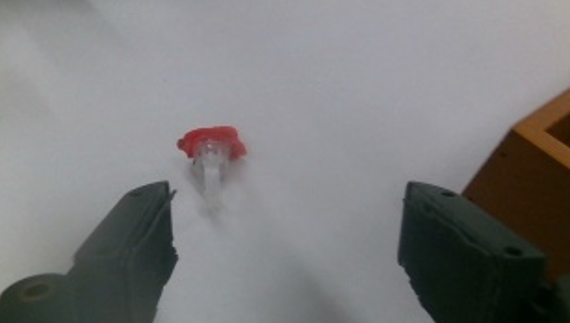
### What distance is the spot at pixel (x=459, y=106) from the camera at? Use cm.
20.5 centimeters

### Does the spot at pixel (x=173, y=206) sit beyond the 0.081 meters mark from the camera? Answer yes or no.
yes

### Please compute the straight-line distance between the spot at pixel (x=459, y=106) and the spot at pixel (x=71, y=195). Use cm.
18.5 centimeters

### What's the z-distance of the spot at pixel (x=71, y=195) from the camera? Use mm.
168 millimeters

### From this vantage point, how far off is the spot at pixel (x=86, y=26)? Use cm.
24.6 centimeters

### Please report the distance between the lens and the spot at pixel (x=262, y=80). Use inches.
8.5 inches

